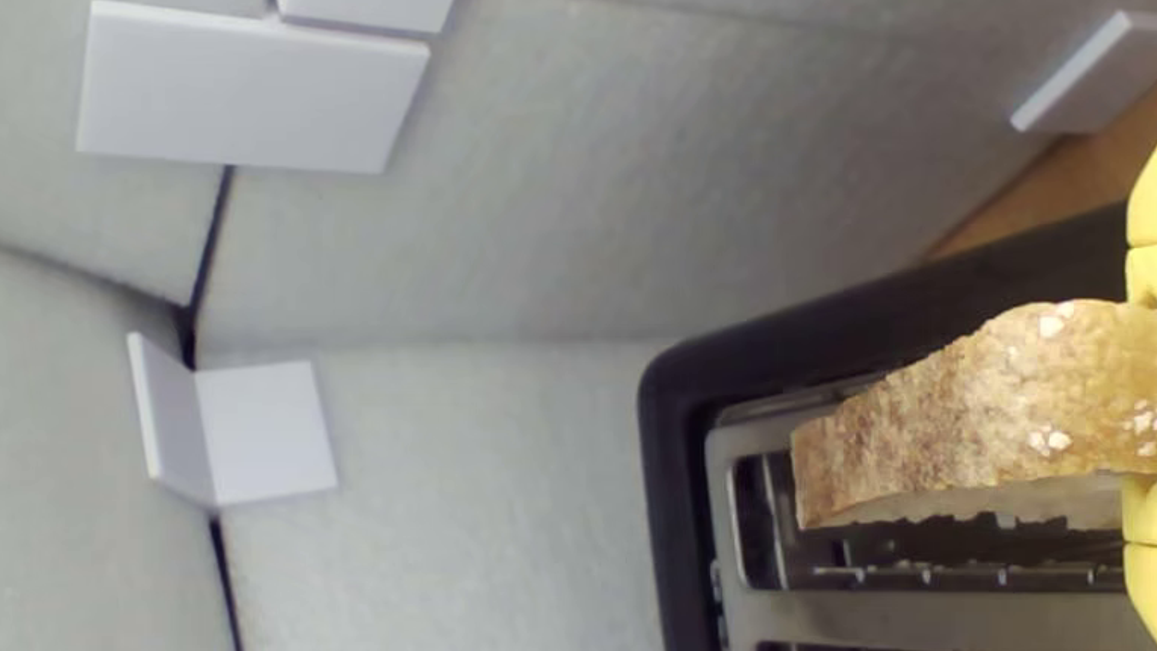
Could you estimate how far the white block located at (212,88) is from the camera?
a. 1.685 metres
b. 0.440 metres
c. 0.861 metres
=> b.
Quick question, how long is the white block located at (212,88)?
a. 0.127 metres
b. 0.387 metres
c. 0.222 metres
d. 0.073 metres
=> a.
